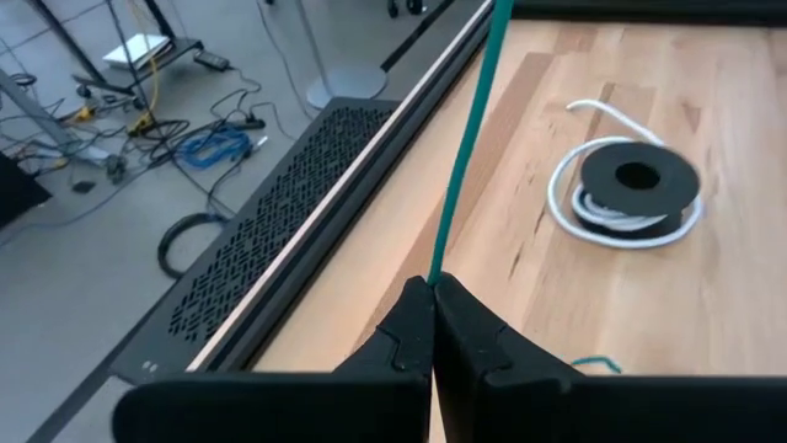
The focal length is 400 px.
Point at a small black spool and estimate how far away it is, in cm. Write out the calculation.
Location: (641, 180)
Edges: (631, 238), (645, 142)
Size in pixels = sqrt((645 - 631)^2 + (238 - 142)^2) = 97 px
Actual size: about 6.6 cm
Distance from the camera = focal length * actual size / size in pixels = 400 * 6.6 / 97 = 27.2 cm
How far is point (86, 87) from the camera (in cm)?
236.2
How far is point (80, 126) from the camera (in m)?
2.197
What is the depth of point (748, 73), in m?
0.346
